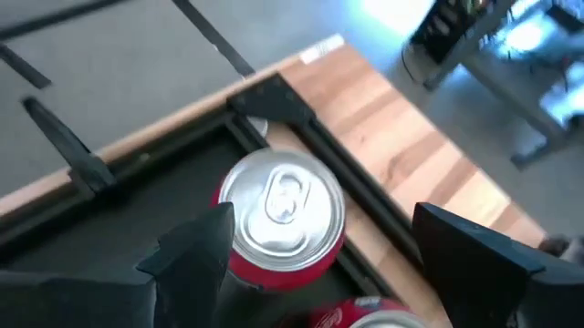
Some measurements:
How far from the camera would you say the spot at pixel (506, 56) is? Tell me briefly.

Estimated at 1.49m.

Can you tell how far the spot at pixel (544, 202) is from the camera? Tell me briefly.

Close to 1.35m.

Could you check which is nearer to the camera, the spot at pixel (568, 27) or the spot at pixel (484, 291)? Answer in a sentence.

Pretty sure it's the spot at pixel (484, 291).

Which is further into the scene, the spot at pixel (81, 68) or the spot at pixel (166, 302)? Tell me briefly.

Farther: the spot at pixel (81, 68)

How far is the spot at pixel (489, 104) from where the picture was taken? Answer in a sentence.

It's roughly 1.57m from the lens.

